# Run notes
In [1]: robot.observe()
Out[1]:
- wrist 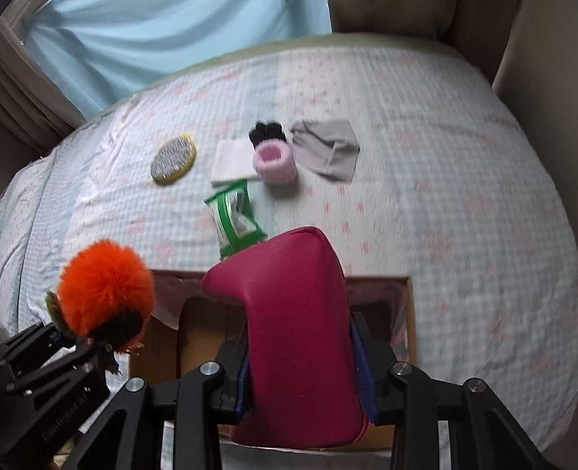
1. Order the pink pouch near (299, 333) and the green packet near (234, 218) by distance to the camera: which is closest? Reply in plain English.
The pink pouch is closer.
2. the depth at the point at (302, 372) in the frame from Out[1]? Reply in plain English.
Depth: 0.081 m.
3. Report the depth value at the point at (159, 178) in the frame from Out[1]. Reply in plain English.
That's 0.445 m.
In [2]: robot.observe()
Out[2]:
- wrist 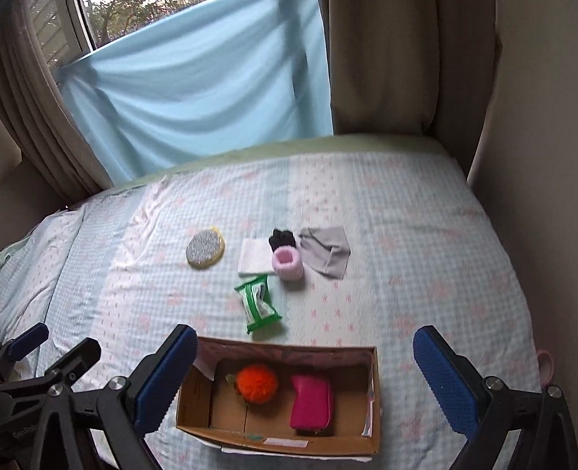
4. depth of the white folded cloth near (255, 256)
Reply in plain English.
Depth: 0.583 m.
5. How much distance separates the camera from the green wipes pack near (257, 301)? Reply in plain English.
Close to 0.479 m.
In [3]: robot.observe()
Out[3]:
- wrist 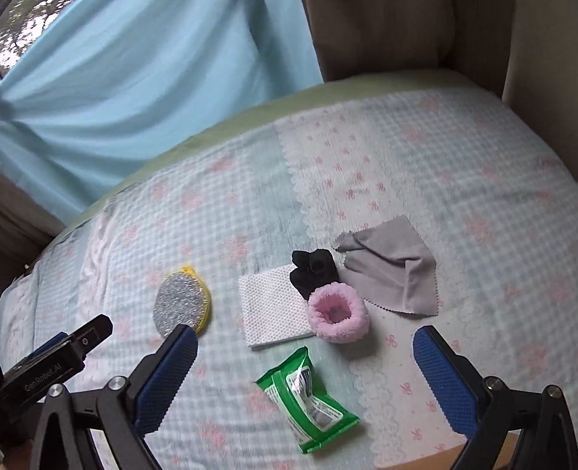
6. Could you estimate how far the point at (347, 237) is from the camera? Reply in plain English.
Somewhere near 0.322 m.
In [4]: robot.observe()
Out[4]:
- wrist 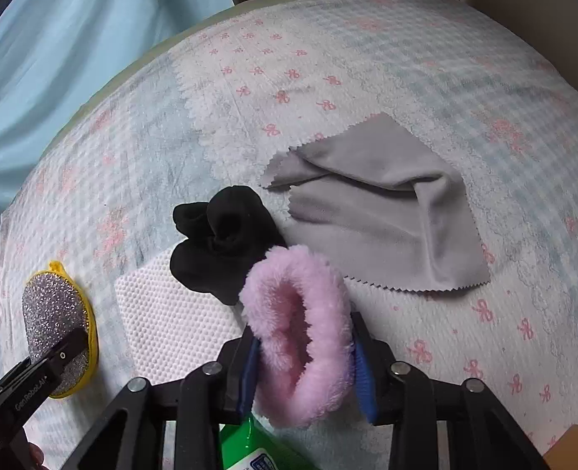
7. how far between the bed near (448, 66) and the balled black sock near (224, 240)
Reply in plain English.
Approximately 0.262 m.
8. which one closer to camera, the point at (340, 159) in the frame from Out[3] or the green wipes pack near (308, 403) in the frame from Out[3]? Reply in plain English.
It looks like the green wipes pack near (308, 403) in the frame from Out[3] is nearer.
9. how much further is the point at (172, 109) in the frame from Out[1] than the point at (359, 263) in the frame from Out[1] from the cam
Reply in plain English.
Roughly 0.225 m farther from the camera.
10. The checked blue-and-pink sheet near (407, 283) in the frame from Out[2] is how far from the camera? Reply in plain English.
I'd estimate 0.469 m.
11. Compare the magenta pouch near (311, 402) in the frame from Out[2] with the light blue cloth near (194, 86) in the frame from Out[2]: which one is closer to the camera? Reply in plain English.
The nearer one is the magenta pouch.
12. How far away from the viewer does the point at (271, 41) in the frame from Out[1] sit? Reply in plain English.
Depth: 0.596 m.
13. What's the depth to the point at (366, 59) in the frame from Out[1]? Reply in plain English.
It's roughly 0.481 m from the lens.
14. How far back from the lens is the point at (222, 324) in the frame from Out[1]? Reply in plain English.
0.320 m, roughly.
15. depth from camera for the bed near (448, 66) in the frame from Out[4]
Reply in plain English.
0.177 m.
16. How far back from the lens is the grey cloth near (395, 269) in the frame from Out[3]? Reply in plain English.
0.289 m or so.
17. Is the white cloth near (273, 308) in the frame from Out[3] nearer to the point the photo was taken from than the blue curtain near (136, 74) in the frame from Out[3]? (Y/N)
Y
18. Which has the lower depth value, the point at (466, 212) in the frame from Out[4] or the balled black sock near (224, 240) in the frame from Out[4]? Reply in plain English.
The balled black sock near (224, 240) in the frame from Out[4], it seems.
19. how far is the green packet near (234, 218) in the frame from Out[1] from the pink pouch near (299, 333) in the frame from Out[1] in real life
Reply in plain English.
The distance is about 0.278 m.
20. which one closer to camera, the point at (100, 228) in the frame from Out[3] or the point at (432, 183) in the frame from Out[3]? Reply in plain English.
The point at (432, 183) in the frame from Out[3], I think.
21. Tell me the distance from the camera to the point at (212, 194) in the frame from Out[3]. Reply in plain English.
0.441 m, roughly.
